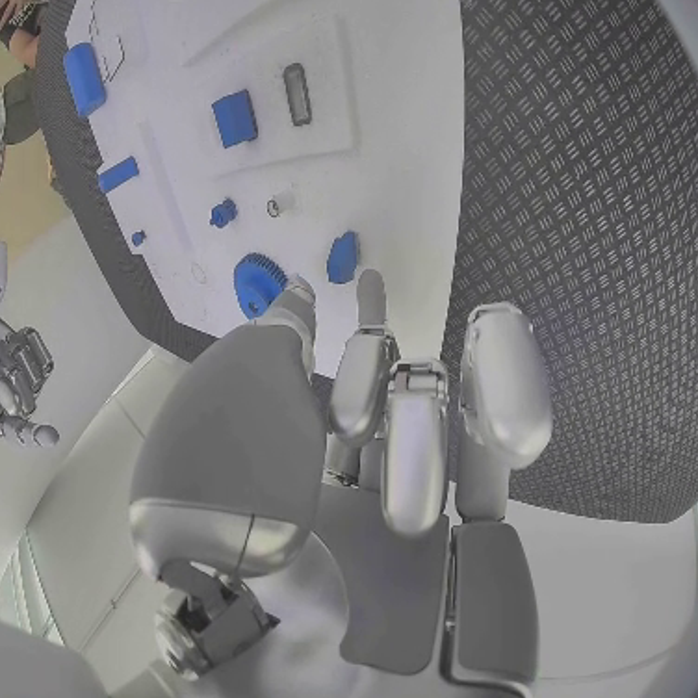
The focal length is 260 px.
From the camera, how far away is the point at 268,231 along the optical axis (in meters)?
0.17

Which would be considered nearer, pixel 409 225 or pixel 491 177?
pixel 491 177

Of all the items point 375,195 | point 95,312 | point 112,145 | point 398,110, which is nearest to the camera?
point 398,110

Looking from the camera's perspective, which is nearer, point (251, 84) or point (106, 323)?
point (251, 84)

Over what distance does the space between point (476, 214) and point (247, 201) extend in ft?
0.47

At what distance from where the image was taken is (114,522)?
28.60 inches

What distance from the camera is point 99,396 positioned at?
102.7 cm

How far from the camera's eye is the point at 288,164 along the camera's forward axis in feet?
0.42

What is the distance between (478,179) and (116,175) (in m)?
0.27

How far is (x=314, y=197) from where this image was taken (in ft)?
0.45

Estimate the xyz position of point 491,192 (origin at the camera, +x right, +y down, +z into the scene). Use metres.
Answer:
(0.071, -0.060, 0.104)

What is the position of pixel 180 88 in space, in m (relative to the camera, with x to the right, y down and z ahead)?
(-0.108, -0.143, 0.109)

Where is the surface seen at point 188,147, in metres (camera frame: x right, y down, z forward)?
(-0.115, -0.121, 0.138)

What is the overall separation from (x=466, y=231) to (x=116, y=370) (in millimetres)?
1735

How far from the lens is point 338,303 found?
0.589ft

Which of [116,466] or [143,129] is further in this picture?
[116,466]

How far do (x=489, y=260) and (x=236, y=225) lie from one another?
17.5 centimetres

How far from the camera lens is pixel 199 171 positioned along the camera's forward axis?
14.9 centimetres

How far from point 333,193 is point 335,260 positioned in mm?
31

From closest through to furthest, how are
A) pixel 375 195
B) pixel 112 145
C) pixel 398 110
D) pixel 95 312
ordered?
pixel 398 110
pixel 375 195
pixel 112 145
pixel 95 312

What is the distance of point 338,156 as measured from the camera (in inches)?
4.52

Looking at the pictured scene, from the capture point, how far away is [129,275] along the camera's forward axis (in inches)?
14.01

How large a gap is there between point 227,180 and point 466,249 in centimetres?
16.0
